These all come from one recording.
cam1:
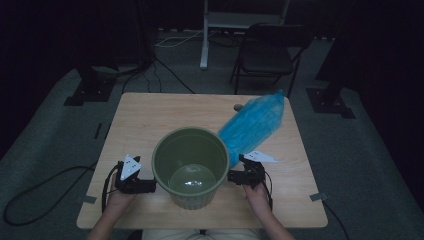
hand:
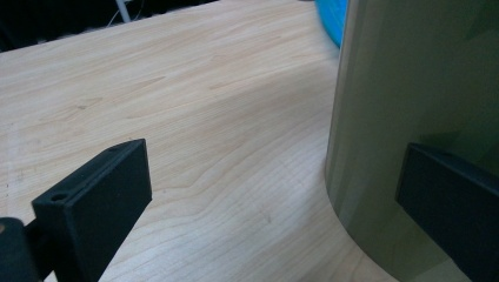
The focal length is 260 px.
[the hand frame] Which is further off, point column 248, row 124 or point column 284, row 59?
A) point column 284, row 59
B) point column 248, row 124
A

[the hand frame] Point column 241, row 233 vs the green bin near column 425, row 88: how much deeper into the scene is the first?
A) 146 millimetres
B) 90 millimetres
B

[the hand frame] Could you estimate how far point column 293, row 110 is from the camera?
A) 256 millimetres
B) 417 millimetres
A

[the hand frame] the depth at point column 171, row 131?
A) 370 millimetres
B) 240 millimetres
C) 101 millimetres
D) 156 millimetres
B

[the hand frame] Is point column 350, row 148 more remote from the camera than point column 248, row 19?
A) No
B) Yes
A

